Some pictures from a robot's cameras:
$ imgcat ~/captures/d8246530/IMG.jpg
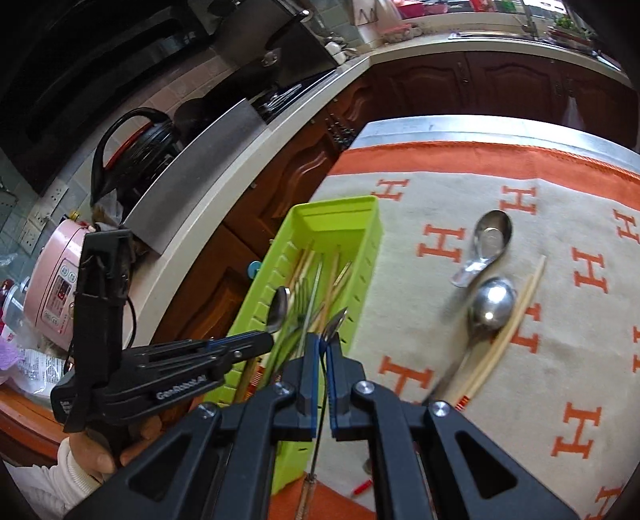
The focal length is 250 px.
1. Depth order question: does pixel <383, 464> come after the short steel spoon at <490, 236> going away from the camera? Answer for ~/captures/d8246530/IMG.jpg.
No.
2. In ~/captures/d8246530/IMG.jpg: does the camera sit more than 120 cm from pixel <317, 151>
No.
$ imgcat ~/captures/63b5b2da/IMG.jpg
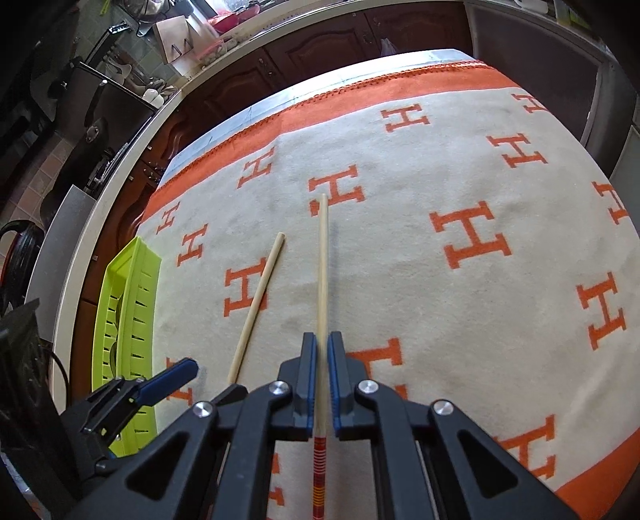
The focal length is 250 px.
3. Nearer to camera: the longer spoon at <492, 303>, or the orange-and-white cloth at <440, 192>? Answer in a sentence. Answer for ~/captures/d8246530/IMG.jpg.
The longer spoon is nearer.
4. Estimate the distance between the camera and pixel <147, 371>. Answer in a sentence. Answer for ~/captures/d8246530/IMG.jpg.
It's about 10.6 cm away.
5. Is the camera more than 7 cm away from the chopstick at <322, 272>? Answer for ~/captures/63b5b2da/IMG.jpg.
Yes.
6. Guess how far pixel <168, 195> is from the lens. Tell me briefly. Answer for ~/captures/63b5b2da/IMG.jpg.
35.3 cm, roughly.
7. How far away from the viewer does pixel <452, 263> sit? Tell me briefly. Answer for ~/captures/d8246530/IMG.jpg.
21.4 cm from the camera.
